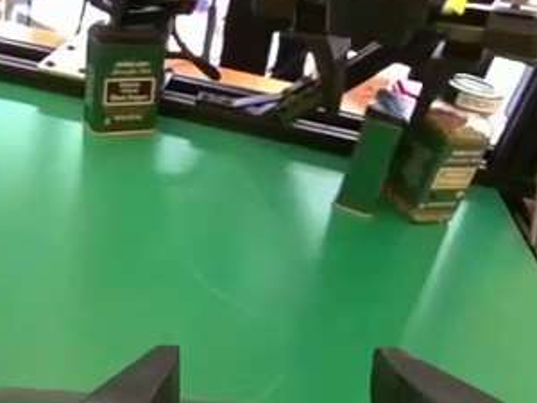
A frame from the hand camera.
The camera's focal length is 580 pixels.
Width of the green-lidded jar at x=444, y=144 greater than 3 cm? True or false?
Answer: true
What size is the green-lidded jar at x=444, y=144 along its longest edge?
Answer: It measures roughly 0.109 m.
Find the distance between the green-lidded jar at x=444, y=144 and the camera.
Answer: I'd say 0.410 m.
